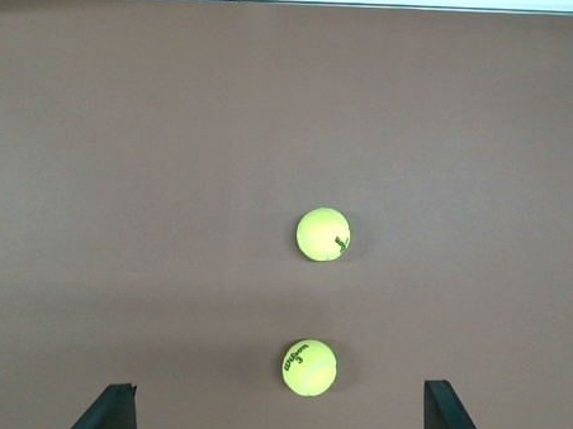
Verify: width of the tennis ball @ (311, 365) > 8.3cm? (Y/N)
N

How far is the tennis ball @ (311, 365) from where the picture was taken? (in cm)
58.7

